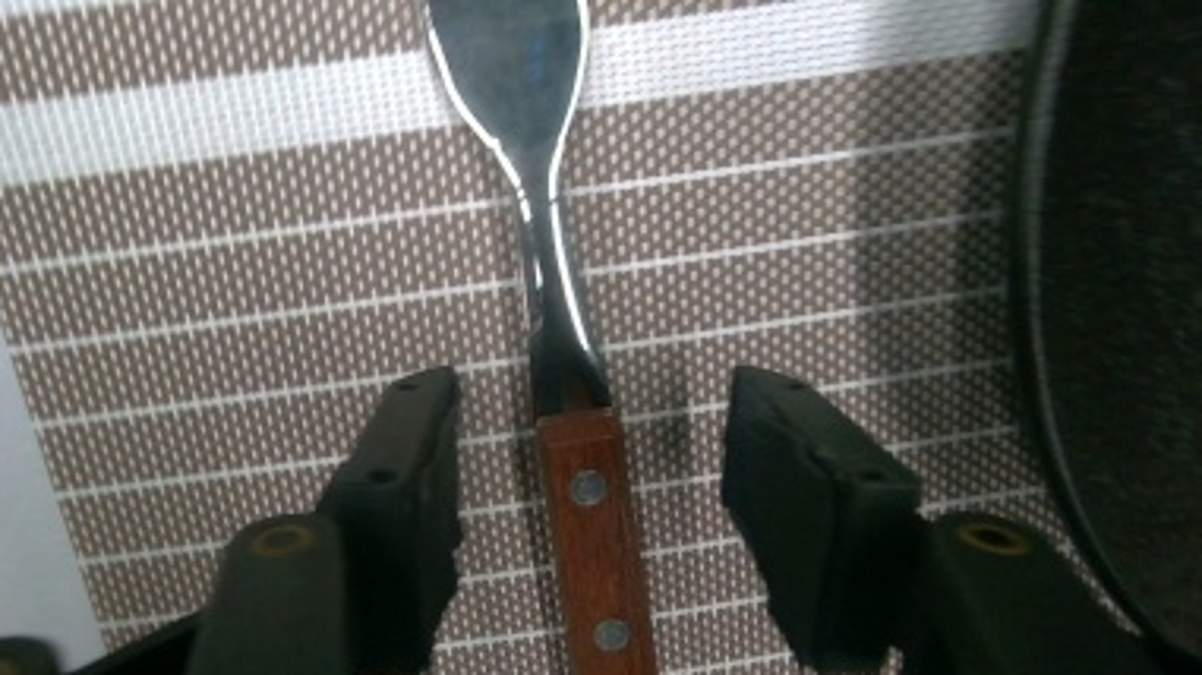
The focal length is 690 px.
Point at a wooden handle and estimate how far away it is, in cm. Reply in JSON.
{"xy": [582, 440], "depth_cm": 10.7}
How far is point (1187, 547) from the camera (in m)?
0.112
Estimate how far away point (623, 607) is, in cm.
10.2
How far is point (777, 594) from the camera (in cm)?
8.1
